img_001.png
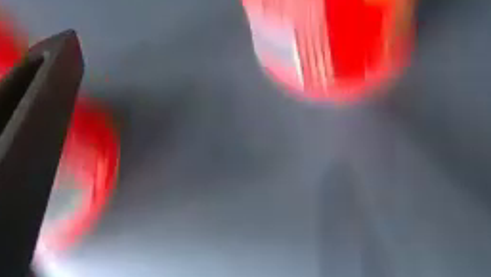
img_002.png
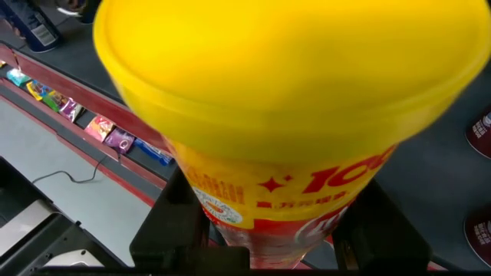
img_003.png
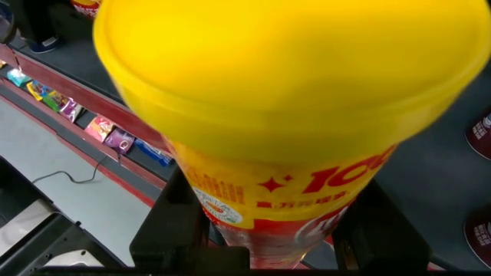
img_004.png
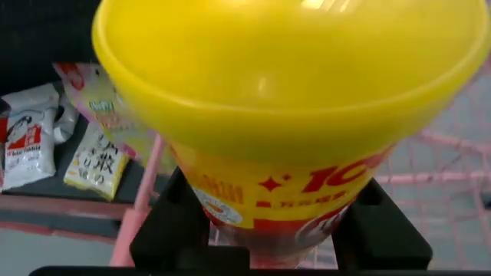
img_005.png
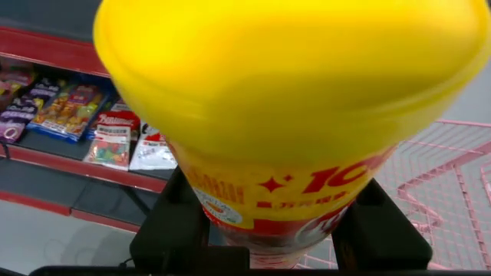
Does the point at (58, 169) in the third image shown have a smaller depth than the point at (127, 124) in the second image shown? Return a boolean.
false
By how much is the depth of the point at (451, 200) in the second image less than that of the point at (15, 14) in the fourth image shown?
8.2 inches
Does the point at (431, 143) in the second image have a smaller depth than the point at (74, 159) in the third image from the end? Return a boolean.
true
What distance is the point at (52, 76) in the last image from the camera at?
32.6 inches
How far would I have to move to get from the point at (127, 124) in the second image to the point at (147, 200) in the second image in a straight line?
35.6 inches
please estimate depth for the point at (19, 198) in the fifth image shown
40.7 inches
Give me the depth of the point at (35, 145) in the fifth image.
27.4 inches
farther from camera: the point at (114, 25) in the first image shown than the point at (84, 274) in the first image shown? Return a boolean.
true
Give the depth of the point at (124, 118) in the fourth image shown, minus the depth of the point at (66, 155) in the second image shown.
-46.3 inches
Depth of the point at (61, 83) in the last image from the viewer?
31.7 inches
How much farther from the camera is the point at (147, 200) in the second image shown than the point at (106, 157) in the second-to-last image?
29.3 inches
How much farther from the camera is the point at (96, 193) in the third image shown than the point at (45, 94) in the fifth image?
21.9 inches
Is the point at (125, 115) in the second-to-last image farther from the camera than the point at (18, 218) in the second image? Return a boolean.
false
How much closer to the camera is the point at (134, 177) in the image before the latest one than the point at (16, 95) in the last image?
13.2 inches
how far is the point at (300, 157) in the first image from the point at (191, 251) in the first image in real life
2.0 inches
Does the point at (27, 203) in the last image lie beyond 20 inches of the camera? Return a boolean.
true
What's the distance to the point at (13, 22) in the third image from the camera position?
17.2 inches
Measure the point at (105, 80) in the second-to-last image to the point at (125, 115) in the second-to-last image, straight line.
1.9 inches
